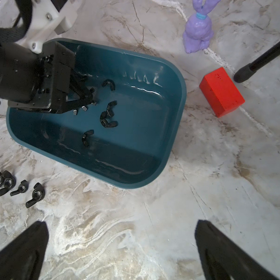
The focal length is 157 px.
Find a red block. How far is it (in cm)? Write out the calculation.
Position in the image: (221, 92)
Edge pixels: (209, 72), (232, 111)
Apparent size = sqrt((232 - 209)**2 + (111 - 72)**2) = 45 px
True size ~ 6.0 cm
Depth = focal length * true size / apparent size = 157 * 6.0 / 45 = 20.9 cm
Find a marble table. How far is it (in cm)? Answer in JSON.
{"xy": [217, 194], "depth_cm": 22.0}
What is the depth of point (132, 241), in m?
0.23
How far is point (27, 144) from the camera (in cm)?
21.8
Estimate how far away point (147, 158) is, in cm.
24.5
